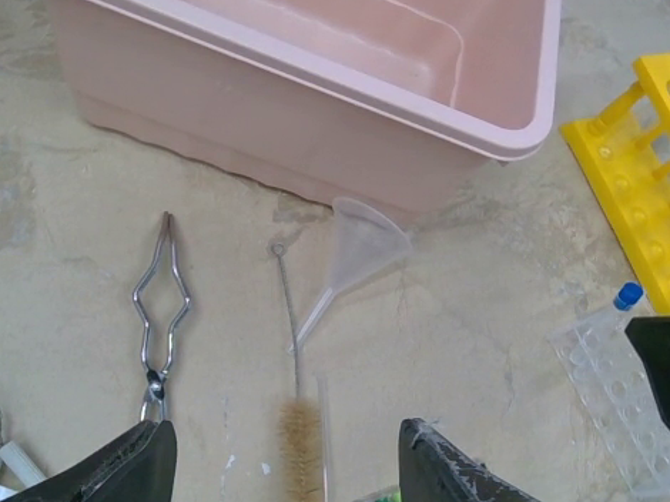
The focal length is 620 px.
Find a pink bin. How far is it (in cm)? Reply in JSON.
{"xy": [335, 87], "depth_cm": 29.9}
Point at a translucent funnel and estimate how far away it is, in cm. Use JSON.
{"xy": [372, 244], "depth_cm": 43.8}
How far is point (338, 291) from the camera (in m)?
0.419
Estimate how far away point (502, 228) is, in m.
0.481
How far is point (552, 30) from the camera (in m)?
0.352
